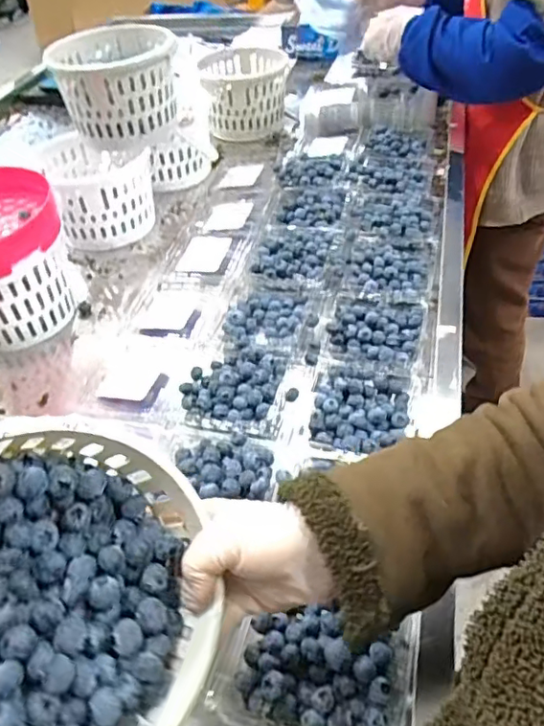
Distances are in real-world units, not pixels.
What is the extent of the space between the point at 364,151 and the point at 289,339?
44.4 centimetres

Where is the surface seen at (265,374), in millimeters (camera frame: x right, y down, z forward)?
(-6, 11, 590)

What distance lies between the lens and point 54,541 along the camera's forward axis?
31.4cm

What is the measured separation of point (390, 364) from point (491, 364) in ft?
2.806

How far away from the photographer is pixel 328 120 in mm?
1021

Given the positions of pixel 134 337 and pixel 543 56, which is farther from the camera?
pixel 543 56

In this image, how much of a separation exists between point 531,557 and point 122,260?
698 mm

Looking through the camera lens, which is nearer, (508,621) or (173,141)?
(508,621)

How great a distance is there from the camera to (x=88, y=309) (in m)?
0.756

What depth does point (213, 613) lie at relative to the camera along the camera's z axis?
311mm

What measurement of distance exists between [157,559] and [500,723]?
7.45 inches

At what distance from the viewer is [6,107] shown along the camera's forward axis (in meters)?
1.255

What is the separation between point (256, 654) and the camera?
1.348 feet

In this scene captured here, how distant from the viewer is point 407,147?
3.059 ft

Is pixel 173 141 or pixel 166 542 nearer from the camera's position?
pixel 166 542

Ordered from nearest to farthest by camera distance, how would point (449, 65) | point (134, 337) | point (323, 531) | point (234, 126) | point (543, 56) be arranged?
point (323, 531) < point (134, 337) < point (543, 56) < point (449, 65) < point (234, 126)

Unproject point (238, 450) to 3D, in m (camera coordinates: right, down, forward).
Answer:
(-0.030, 0.080, 0.529)

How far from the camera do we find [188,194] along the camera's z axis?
94.5cm

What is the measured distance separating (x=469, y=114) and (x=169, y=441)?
0.806 m

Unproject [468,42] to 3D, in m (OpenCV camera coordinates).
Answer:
(0.288, -0.469, 0.844)

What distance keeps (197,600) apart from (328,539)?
0.080m

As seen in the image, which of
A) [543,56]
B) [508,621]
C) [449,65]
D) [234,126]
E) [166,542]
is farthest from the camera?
[234,126]

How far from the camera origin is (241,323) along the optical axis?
67.4 cm
